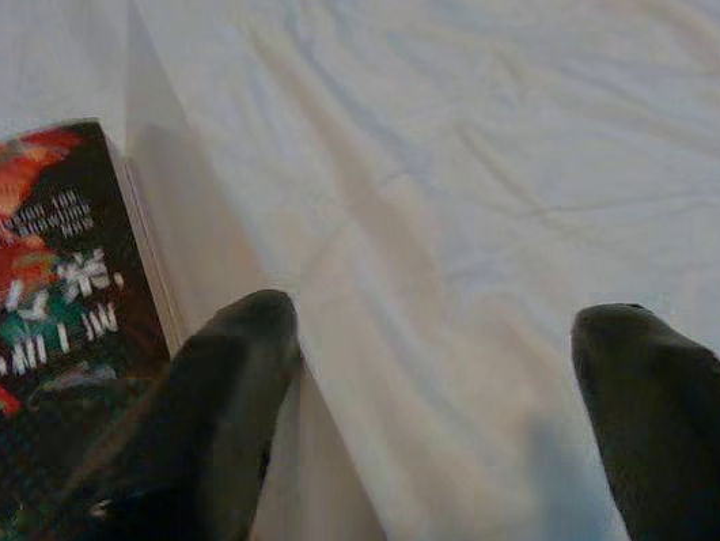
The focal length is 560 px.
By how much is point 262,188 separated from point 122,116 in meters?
0.079

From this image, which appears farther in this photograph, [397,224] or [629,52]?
[629,52]

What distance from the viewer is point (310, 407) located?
163 millimetres

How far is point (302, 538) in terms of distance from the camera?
0.145 m

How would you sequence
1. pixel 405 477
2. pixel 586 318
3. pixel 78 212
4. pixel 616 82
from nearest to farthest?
pixel 586 318 → pixel 405 477 → pixel 78 212 → pixel 616 82

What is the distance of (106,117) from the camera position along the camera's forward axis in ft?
0.791

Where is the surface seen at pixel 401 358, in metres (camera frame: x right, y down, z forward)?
(0.013, 0.027, 0.168)

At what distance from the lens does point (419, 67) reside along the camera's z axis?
0.803 feet

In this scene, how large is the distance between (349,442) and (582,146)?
5.62 inches

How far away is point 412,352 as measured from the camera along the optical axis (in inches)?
6.65

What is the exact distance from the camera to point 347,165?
0.215 metres

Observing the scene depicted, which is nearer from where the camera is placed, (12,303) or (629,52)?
(12,303)

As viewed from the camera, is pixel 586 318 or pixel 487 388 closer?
pixel 586 318

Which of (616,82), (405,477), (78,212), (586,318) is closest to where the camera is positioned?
(586,318)

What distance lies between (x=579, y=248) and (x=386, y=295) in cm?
6.8

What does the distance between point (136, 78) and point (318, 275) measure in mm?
142

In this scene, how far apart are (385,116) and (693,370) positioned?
7.10 inches

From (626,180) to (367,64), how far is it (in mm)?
123

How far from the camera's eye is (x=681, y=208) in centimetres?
19.0

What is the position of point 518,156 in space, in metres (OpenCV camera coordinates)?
(0.061, -0.044, 0.210)

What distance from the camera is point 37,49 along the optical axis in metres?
0.275

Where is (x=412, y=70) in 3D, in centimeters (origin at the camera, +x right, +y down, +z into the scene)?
(2.3, -8.9, 24.4)

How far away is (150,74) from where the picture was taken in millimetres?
257
